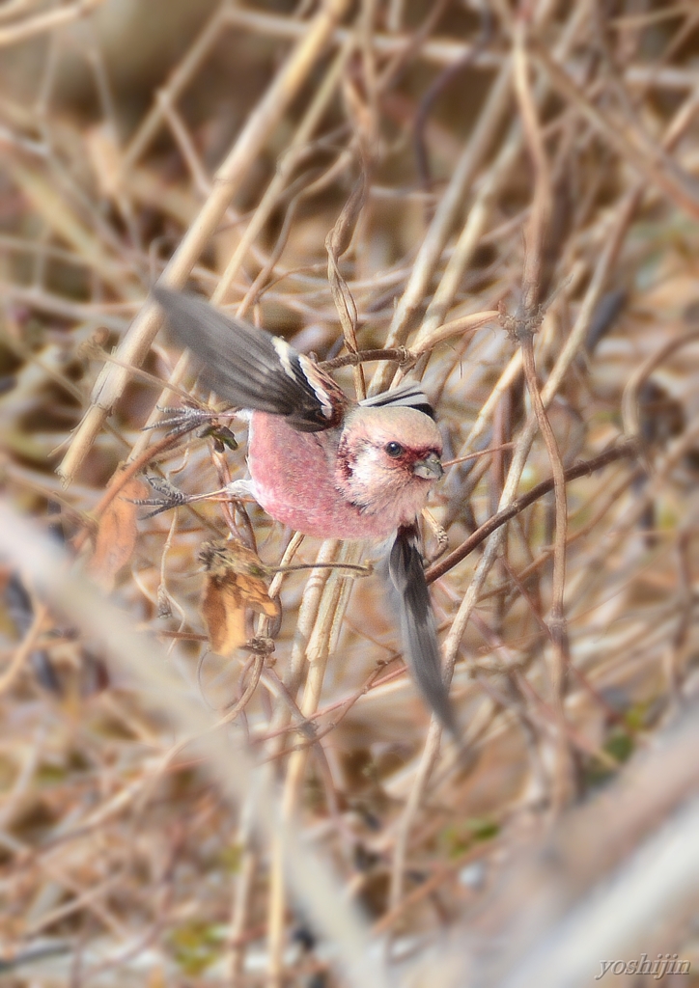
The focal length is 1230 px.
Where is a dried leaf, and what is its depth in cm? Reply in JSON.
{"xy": [233, 592], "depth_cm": 33.2}
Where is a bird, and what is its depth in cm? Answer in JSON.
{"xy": [330, 456], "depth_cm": 32.3}
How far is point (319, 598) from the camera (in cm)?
34.0
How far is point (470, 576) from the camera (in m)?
0.348
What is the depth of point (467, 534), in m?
0.346
